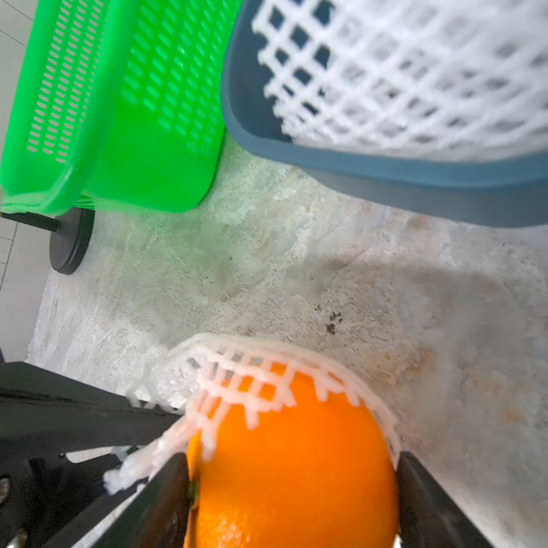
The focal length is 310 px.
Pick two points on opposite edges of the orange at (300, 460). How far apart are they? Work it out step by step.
Physical size ≈ 5.6 cm
Edges: (188, 460), (390, 460)
Apparent size = 390 - 188 = 202 px
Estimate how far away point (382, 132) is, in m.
0.088
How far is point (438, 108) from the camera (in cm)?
7.9
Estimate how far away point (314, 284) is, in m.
0.173
